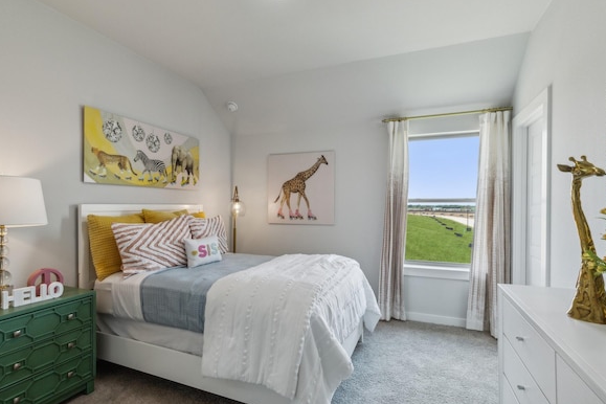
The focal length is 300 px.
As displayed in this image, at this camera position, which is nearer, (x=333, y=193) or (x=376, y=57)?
(x=376, y=57)

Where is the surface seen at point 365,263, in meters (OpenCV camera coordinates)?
(0.75, 0.73, 3.56)

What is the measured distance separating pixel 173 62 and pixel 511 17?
2974 millimetres

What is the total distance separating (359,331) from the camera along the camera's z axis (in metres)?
2.54

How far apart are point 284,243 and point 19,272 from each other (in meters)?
2.57

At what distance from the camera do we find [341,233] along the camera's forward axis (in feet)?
12.0

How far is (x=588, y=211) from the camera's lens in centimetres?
155

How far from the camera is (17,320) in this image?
1586 mm

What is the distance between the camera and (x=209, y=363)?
1685mm

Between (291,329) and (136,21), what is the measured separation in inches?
101

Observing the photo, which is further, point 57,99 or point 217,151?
point 217,151

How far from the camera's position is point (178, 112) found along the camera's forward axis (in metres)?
3.28

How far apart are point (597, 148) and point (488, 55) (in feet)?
5.24

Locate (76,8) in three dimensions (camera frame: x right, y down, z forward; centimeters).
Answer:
(-168, -144, 216)

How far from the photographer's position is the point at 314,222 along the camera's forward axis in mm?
3769

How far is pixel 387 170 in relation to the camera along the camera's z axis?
338cm

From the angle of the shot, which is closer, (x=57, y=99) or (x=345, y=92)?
(x=57, y=99)

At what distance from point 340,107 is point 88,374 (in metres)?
3.31

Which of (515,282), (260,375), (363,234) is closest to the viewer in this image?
(260,375)

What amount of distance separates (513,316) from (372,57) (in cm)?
244

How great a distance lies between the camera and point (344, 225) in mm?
3650

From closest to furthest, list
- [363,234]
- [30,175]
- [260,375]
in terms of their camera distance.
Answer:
[260,375] → [30,175] → [363,234]

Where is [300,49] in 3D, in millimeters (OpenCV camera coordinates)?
(-21, -1401, 2729)
